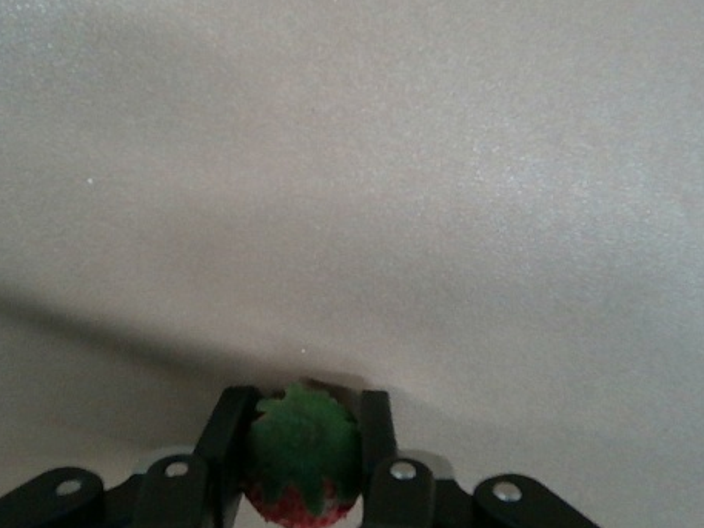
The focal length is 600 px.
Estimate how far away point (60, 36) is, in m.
0.133
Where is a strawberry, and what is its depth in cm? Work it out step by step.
Position in the image: (304, 439)
Edge pixels: (245, 457), (359, 457)
Apparent size = 359 - 245 = 114 px
Actual size ≈ 2.6 cm
Depth = focal length · actual size / apparent size = 600 · 2.6 / 114 = 13.7 cm
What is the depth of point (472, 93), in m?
0.148
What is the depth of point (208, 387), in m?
0.152
